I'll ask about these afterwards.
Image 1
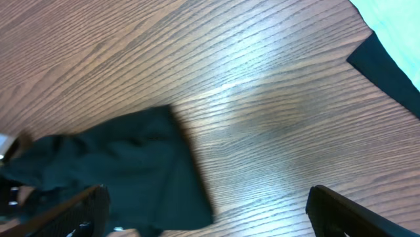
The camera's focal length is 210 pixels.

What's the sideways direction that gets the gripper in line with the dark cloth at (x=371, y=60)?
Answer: Right.
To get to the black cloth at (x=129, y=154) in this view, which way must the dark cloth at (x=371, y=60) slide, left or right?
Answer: Left.
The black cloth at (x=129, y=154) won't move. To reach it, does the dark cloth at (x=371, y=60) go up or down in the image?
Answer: Down.
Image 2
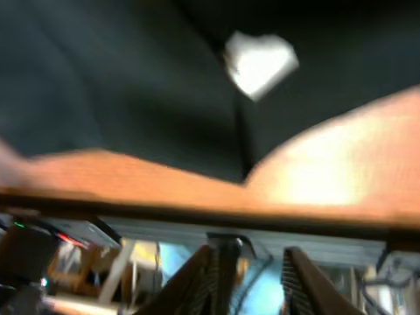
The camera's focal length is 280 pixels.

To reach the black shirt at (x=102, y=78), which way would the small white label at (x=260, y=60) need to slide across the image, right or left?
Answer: Left.
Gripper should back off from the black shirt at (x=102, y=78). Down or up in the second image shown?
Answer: Down.
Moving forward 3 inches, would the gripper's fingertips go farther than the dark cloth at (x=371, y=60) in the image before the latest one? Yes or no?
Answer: No.
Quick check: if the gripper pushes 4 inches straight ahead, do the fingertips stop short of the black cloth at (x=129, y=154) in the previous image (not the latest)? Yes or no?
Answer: Yes.
